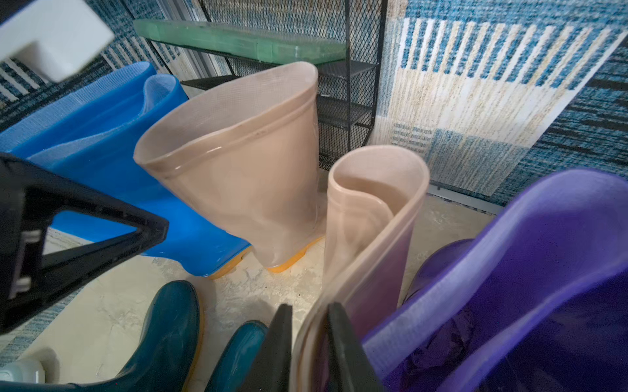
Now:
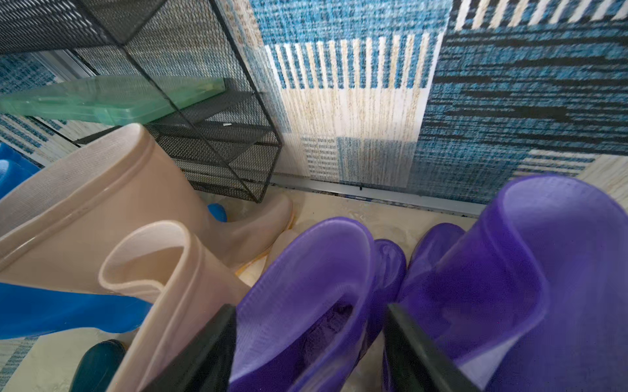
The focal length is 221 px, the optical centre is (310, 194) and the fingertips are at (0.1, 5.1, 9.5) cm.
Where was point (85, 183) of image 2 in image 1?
[275, 105]
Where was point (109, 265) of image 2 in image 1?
[336, 172]
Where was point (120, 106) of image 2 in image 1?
[288, 43]
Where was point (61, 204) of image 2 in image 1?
[250, 120]
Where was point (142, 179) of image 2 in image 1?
[307, 117]
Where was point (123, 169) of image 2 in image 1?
[302, 101]
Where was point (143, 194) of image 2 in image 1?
[300, 134]
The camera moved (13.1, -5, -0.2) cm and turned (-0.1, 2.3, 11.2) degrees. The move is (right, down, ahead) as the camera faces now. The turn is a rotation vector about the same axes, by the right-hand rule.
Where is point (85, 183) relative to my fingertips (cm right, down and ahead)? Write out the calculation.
Match in image 1: (275, 105)
Lens distortion: small
Without the rotation = (275, 105) rotated by (0.1, -2.3, -11.2) degrees = (249, 113)
Parallax in x = 249 − 85 = 164 px
Pixels from centre = 249 − 310 = -61 px
Depth = (focal length × move right − pixels from centre × move ahead) / parallax = (221 × 13.1 − (-61) × (-0.2)) / 164 = (2895.1 − 12.2) / 164 = 2882.9 / 164 = 17.6 cm
Right of the camera = (x − centre x) × depth / focal length = (85 − 310) × 17.6 / 221 = -17.9 cm
Down from the camera = (y − centre y) × depth / focal length = (183 − 194) × 17.6 / 221 = -0.9 cm
From the fingertips = (right, down, depth) − fingertips = (-17.9, -0.9, 17.6) − (0.1, 5.1, 9.5) = (-18.0, -6.0, 8.1) cm
Between the fingers? no
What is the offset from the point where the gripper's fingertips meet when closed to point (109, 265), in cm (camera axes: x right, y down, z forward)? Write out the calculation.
Match in image 1: (336, 172)
Lens distortion: small
Without the rotation = (336, 172) rotated by (0.1, -2.3, -11.2) degrees = (322, 168)
Parallax in x = 322 − 109 = 213 px
Pixels from centre = 322 − 310 = 12 px
Depth = (focal length × move right − pixels from centre × move ahead) / parallax = (221 × 13.1 − 12 × (-0.2)) / 213 = (2895.1 − (-2.4)) / 213 = 2897.5 / 213 = 13.6 cm
Right of the camera ≈ -12.4 cm
Down from the camera ≈ 4.1 cm
From the fingertips = (right, down, depth) − fingertips = (-12.4, 4.1, 13.6) − (0.1, 5.1, 9.5) = (-12.5, -1.0, 4.1) cm
Between the fingers? no
